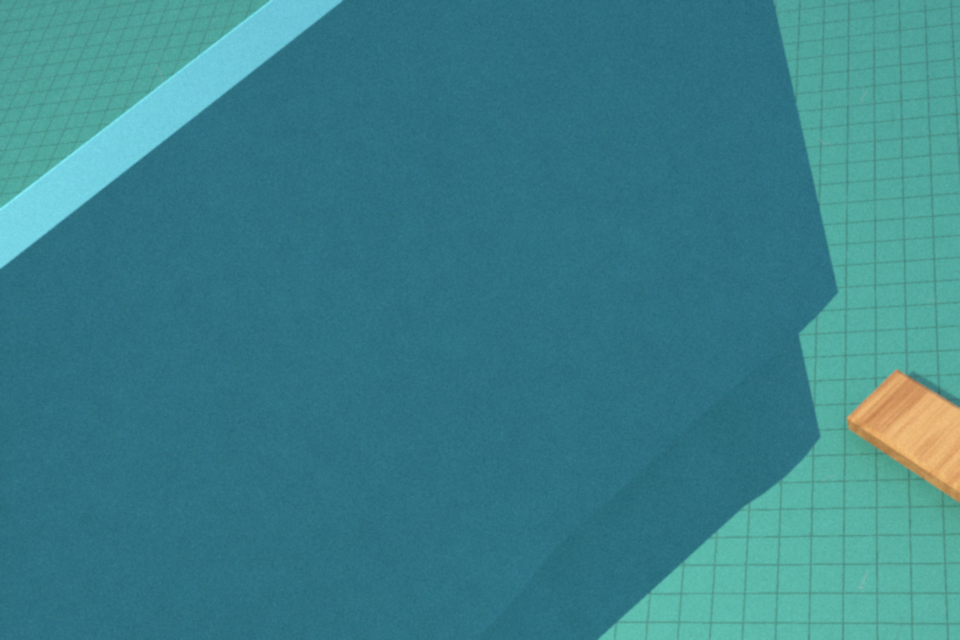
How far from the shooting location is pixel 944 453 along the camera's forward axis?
1.872ft

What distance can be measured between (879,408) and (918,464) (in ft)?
0.095

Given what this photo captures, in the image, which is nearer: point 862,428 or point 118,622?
point 118,622

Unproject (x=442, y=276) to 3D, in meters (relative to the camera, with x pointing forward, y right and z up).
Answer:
(0.272, -0.007, 0.008)

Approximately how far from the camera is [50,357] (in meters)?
0.227

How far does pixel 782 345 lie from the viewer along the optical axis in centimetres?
35.2

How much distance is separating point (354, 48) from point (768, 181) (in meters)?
0.117

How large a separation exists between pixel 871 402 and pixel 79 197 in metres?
0.435

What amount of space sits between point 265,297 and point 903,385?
1.323 ft

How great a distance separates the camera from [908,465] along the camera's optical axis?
0.580 meters

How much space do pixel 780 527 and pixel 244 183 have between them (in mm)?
397

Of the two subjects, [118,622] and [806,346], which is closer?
[118,622]

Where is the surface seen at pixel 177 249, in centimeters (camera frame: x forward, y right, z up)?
(23.2, -4.7, 1.1)

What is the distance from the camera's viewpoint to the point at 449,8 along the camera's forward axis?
0.244m

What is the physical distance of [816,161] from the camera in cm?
69.7

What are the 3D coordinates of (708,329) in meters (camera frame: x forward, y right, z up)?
(0.332, 0.051, -0.002)

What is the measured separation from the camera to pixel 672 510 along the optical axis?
399 millimetres

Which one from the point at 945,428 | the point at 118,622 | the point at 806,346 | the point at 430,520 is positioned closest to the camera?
the point at 118,622

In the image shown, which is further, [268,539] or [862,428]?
[862,428]

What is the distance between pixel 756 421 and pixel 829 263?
64 mm

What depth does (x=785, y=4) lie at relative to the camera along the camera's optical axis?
770 millimetres

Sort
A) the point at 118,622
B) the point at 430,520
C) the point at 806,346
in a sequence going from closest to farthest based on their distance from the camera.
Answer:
the point at 118,622 → the point at 430,520 → the point at 806,346

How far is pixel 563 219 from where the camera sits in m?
0.285
